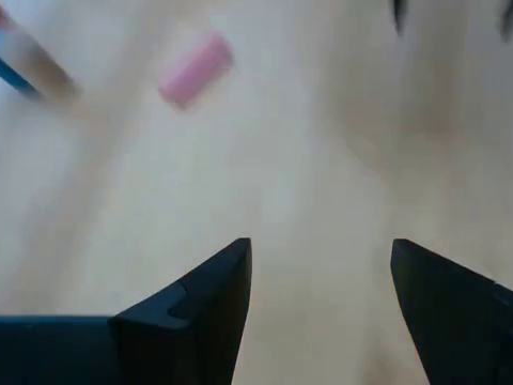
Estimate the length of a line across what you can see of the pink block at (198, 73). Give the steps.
True size ≈ 2.7 cm
Opposite edges: (186, 61), (207, 83)
Size in pixels = sqrt((207 - 186)^2 + (83 - 61)^2) = 30 px
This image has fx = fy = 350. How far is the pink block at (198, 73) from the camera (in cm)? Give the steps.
Distance from the camera = focal length * true size / size in pixels = 350 * 2.7 / 30 = 31.5 cm
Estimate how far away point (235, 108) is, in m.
0.315
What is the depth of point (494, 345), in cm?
6.0
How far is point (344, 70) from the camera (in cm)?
32.5
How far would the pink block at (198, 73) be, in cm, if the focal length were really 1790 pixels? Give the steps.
Distance from the camera = focal length * true size / size in pixels = 1790 * 2.7 / 30 = 161.1 cm
